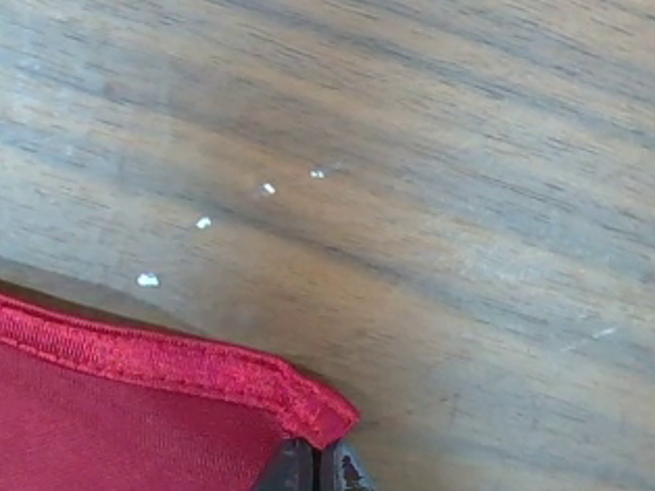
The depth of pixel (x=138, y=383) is 145 mm.
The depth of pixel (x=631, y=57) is 145 mm.
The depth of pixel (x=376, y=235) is 146 mm.
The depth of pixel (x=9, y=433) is 146 mm.
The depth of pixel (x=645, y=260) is 148 mm.
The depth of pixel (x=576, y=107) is 145 mm.
